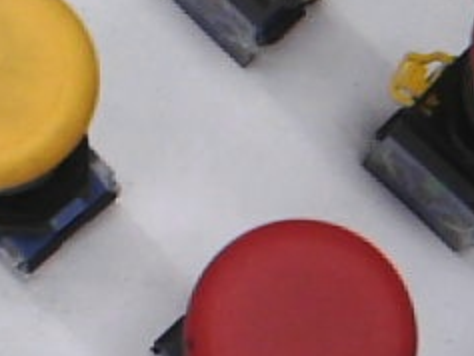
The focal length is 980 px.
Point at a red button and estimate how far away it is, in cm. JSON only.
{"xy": [301, 337], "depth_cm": 15.6}
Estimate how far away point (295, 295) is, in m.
0.157
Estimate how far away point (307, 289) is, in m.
0.157
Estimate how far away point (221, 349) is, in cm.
15.4
